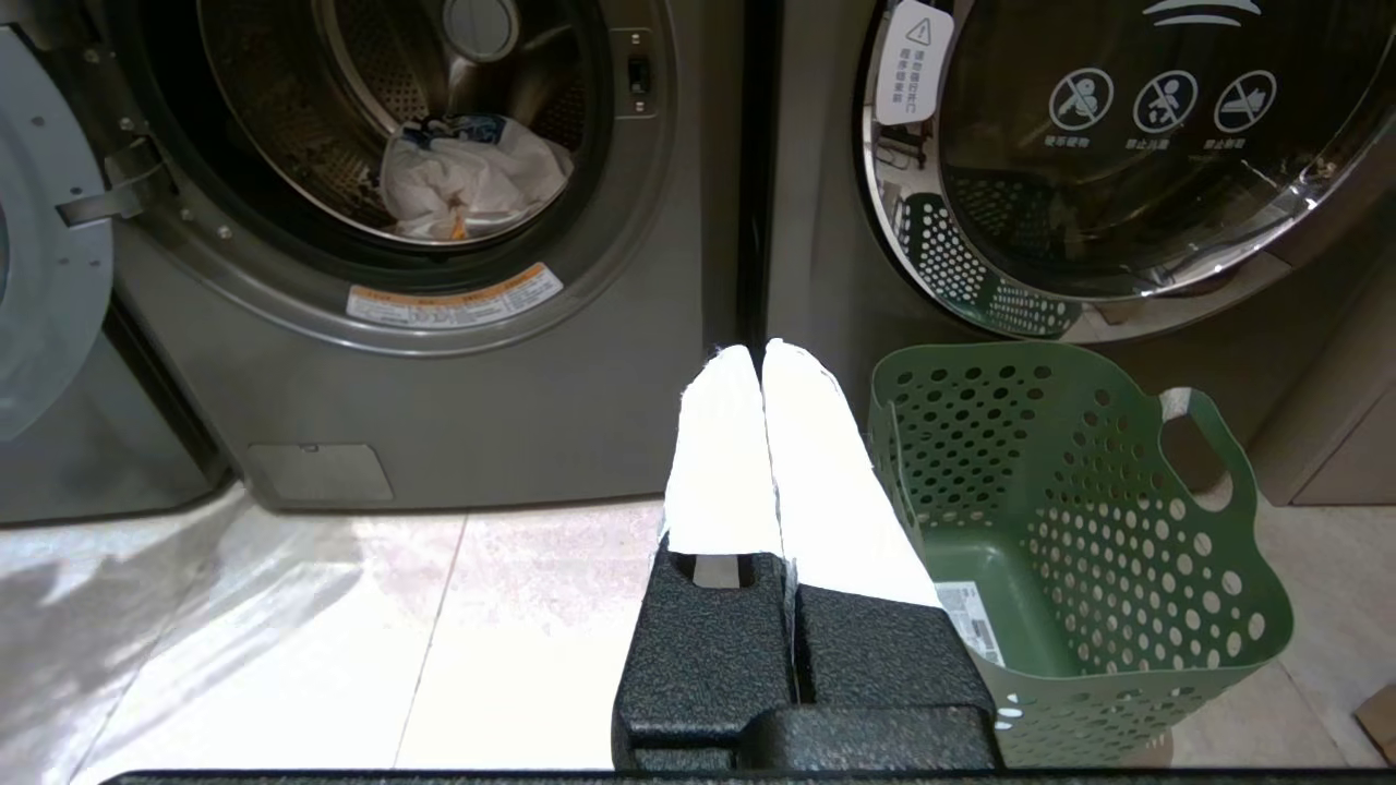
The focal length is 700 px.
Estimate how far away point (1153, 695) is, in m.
0.55
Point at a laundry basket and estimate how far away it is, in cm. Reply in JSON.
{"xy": [1112, 592], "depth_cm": 72.8}
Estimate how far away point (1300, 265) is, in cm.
70.6
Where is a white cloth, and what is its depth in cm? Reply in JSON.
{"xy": [472, 167], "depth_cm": 86.6}
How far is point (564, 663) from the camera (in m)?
0.82
